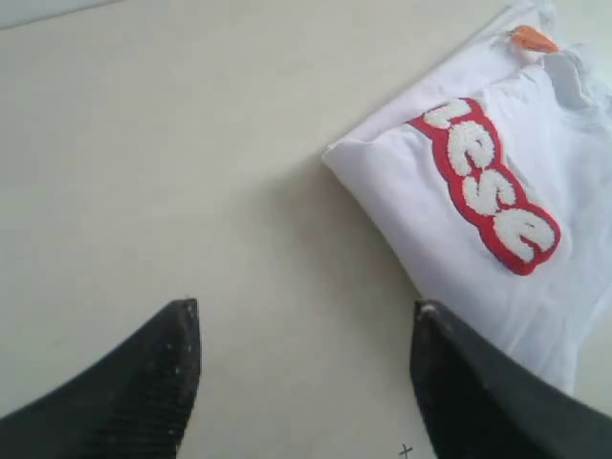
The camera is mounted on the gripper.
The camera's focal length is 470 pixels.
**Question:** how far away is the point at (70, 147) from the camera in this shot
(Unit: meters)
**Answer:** 0.318 m

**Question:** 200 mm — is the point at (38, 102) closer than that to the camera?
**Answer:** nope

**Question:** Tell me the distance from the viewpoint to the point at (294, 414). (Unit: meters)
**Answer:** 0.295 m

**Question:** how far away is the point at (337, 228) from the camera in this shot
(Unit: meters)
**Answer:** 0.349 m

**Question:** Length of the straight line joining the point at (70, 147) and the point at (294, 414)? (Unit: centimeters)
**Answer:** 22.7 cm

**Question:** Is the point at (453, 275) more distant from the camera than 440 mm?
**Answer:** nope

